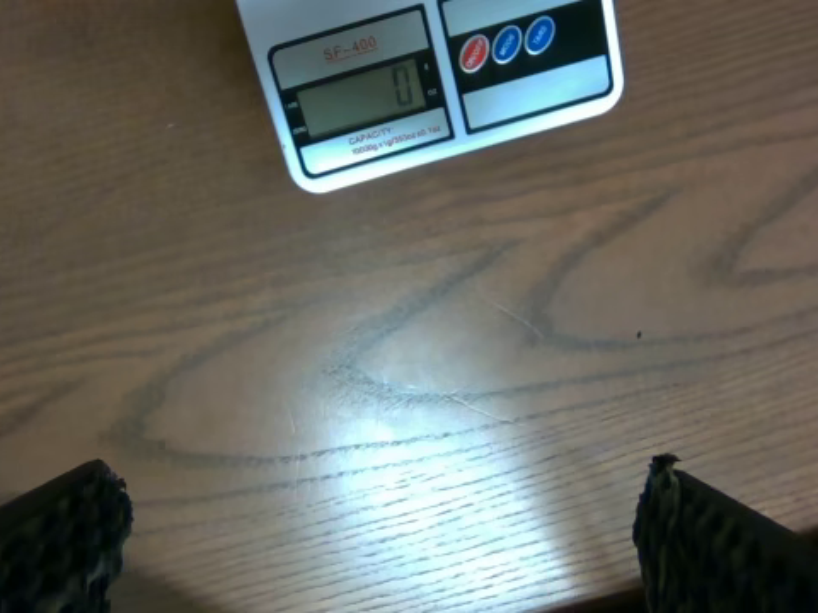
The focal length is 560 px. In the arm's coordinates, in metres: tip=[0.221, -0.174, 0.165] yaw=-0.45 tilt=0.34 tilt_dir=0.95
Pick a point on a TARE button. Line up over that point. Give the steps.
TARE button: at (510, 36)
Spot straight below the gripper: (362, 332)
Offset right in the picture: about 0.060 m
Offset up in the picture: about 0.130 m
Picture right, in the arm's axes = (cos(yaw), sin(yaw)) = (cos(-0.45), sin(-0.45)) = (0.900, -0.435)
Picture up, in the arm's axes = (-sin(yaw), cos(yaw)) = (0.435, 0.900)
Move = offset right * picture right + offset up * picture up = 0.060 * (0.900, -0.435) + 0.130 * (0.435, 0.900) = (0.111, 0.091) m
New position = tip + move = (0.221, -0.174) + (0.111, 0.091) = (0.332, -0.083) m
Distance to move = sqrt(0.111^2 + 0.091^2) = 0.144 m
Lined up before the move (within 0.02 m)? 0.144 >= 0.02, so no
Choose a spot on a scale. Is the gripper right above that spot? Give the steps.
Scale: at (408, 82)
Spot straight below the gripper: (362, 332)
Offset right in the picture: about 0.018 m
Offset up in the picture: about 0.111 m
Picture right, in the arm's axes = (cos(yaw), sin(yaw)) = (cos(-0.45), sin(-0.45)) = (0.900, -0.435)
Picture up, in the arm's axes = (-sin(yaw), cos(yaw)) = (0.435, 0.900)
Move = offset right * picture right + offset up * picture up = 0.018 * (0.900, -0.435) + 0.111 * (0.435, 0.900) = (0.064, 0.092) m
New position = tip + move = (0.221, -0.174) + (0.064, 0.092) = (0.285, -0.082) m
Distance to move = sqrt(0.064^2 + 0.092^2) = 0.112 m
Lined up (within 0.02 m)? 0.112 >= 0.02, so no
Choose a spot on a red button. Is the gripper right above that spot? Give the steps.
Red button: at (476, 48)
Spot straight below the gripper: (362, 332)
Offset right in the picture: about 0.046 m
Offset up in the picture: about 0.125 m
Picture right, in the arm's axes = (cos(yaw), sin(yaw)) = (cos(-0.45), sin(-0.45)) = (0.900, -0.435)
Picture up, in the arm's axes = (-sin(yaw), cos(yaw)) = (0.435, 0.900)
Move = offset right * picture right + offset up * picture up = 0.046 * (0.900, -0.435) + 0.125 * (0.435, 0.900) = (0.096, 0.092) m
New position = tip + move = (0.221, -0.174) + (0.096, 0.092) = (0.317, -0.082) m
Distance to move = sqrt(0.096^2 + 0.092^2) = 0.133 m
Lined up (within 0.02 m)? 0.133 >= 0.02, so no
